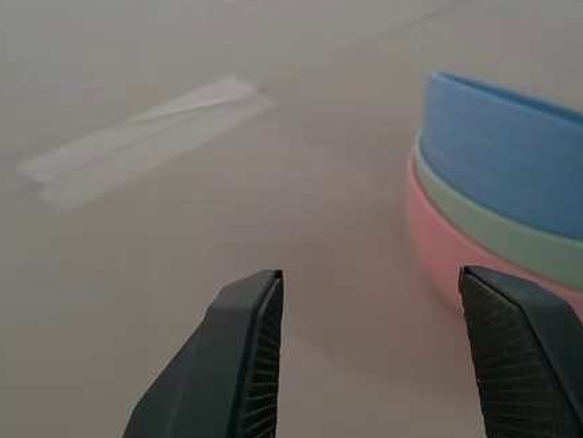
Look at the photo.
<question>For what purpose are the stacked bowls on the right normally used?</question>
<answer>Bowls are normally used for holding or serving food.</answer>
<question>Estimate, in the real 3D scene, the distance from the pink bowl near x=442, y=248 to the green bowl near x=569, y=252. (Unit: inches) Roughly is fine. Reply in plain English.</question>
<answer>As the crow flies, the pink bowl near x=442, y=248 to the green bowl near x=569, y=252 is 2 inches.</answer>
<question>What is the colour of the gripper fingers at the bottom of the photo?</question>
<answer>The gripper fingers are black.</answer>
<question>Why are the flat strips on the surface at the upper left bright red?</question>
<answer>The flat strips are not bright red; they are whitish and translucent.</answer>
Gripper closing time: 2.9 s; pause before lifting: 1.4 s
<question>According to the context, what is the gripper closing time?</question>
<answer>2.9 s</answer>
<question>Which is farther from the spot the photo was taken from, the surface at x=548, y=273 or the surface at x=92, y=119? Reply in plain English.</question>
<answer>As for the surface at x=548, y=273 and the surface at x=92, y=119, the farther away is the surface at x=92, y=119.</answer>
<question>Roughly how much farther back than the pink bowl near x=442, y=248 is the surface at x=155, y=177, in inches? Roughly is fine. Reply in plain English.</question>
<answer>Along the optical axis, the surface at x=155, y=177 is offset behind the pink bowl near x=442, y=248 by 4 inches.</answer>
